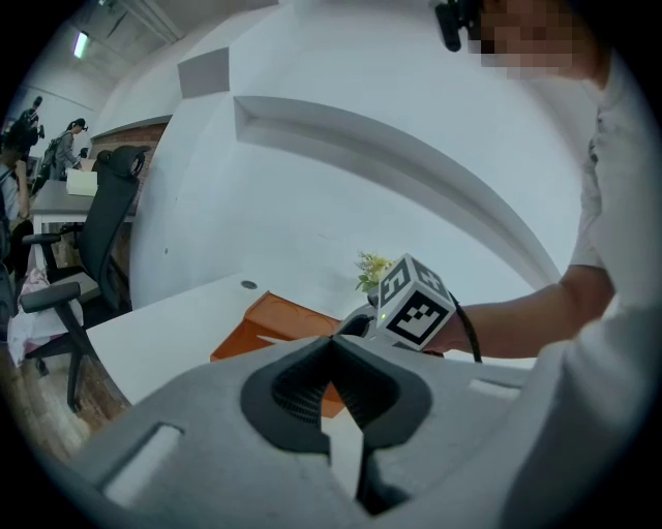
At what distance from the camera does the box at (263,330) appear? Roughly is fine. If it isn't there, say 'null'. 32 cm
